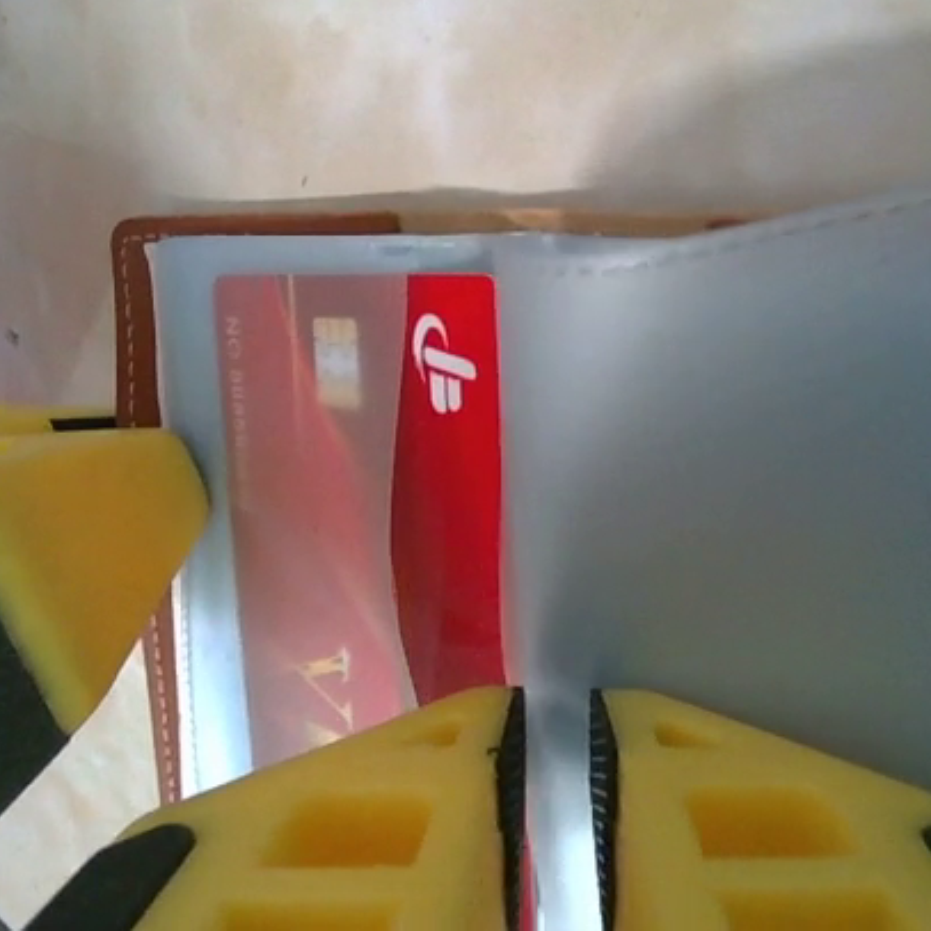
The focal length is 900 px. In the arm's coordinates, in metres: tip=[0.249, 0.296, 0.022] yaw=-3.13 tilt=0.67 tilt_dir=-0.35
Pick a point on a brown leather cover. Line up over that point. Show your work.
Brown leather cover: pixel (277, 220)
Where the gripper would land: (581, 716)
Offset right in the picture ≈ -0.054 m
Offset up in the picture ≈ 0.051 m
Picture right, in the arm's axes = (cos(yaw), sin(yaw)) = (cos(-3.13), sin(-3.13)) = (-1.000, -0.012)
Picture up, in the arm's axes = (-sin(yaw), cos(yaw)) = (0.012, -1.000)
Move = offset right × picture right + offset up × picture up = -0.054 × (-1.000, -0.012) + 0.051 × (0.012, -1.000) = (0.055, -0.050) m
Goal = tip + move = (0.249, 0.296) + (0.055, -0.050) = (0.304, 0.246) m
Length of the move = √(0.055² + (-0.050)²) = 0.074 m
Lined up before moving (within 0.02 m)? 0.074 ≥ 0.02, so no
